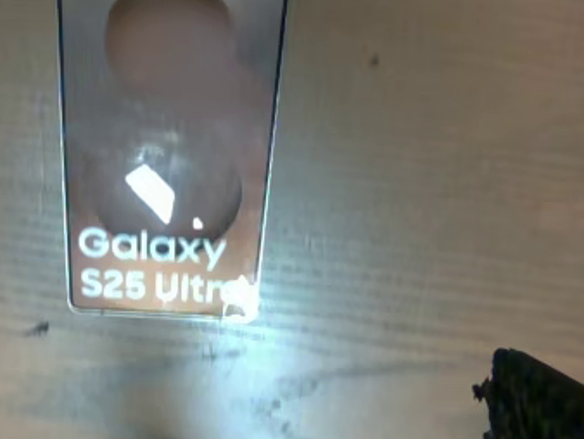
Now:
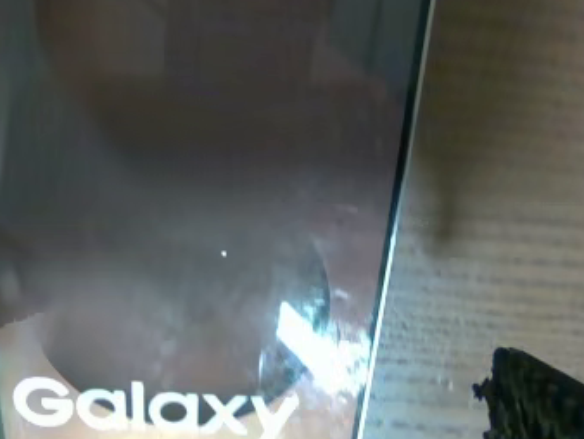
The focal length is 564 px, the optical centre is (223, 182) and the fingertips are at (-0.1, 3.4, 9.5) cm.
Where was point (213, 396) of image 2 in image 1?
[183, 238]
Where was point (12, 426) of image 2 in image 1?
[76, 256]
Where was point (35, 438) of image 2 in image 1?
[88, 263]
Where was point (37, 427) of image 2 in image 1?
[89, 257]
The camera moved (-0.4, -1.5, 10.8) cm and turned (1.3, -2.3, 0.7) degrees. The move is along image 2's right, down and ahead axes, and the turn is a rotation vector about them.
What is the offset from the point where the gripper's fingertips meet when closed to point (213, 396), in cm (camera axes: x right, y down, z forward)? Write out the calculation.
Same point in image 1: (183, 238)
Lens distortion: small
With the camera's turn undone = (183, 238) rotated by (-1.3, 2.3, -0.7) degrees = (206, 251)
Shift in y = 251 - 396 = -145 px
Pixels from centre = 251 - 182 = 69 px
Depth = (focal length * move down - pixels from centre * move ahead) / shift = (564 * (-1.5) - 69 * 10.8) / (-145) = (-846 - 745.2) / (-145) = -1591.2 / (-145) = 11.0 cm
Right of the camera = (x - centre x) * depth / focal length = (213 - 223) * 11.0 / 564 = -0.2 cm
Down from the camera = (y - centre y) * depth / focal length = (396 - 182) * 11.0 / 564 = 4.2 cm
Offset = (right, down, depth) - fingertips = (-0.2, 4.2, 11.0) - (-0.1, 3.4, 9.5) = (-0.1, 0.8, 1.5) cm
Would closing now pinch that exact spot? maybe
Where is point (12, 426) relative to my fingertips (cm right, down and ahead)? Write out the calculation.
Same point in image 1: (76, 256)
Lens distortion: small
With the camera's turn undone = (76, 256) rotated by (-1.3, 2.3, -0.7) degrees = (100, 270)
Shift in y = 270 - 426 = -156 px
Pixels from centre = 270 - 182 = 88 px
Depth = (focal length * move down - pixels from centre * move ahead) / shift = (564 * (-1.5) - 88 * 10.8) / (-156) = (-846 - 950.4) / (-156) = -1796.4 / (-156) = 11.5 cm
Right of the camera = (x - centre x) * depth / focal length = (12 - 223) * 11.5 / 564 = -4.3 cm
Down from the camera = (y - centre y) * depth / focal length = (426 - 182) * 11.5 / 564 = 5.0 cm
Offset = (right, down, depth) - fingertips = (-4.3, 5.0, 11.5) - (-0.1, 3.4, 9.5) = (-4.2, 1.6, 2.0) cm
Would closing now pinch that exact spot? no
